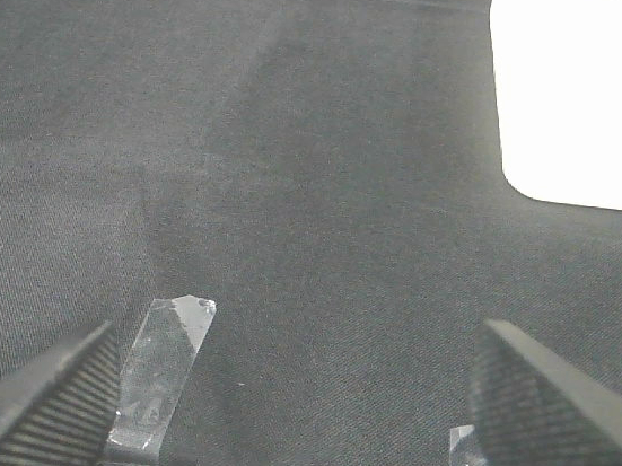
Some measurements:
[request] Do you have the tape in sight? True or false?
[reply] true
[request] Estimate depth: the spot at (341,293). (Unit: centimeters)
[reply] 38.6 centimeters
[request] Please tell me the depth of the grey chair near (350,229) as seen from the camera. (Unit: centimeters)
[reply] No grey chair in view, so I can't say.
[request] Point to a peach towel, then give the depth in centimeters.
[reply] The camera can't see the peach towel from here.
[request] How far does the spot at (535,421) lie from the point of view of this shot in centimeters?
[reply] 9.5 centimeters
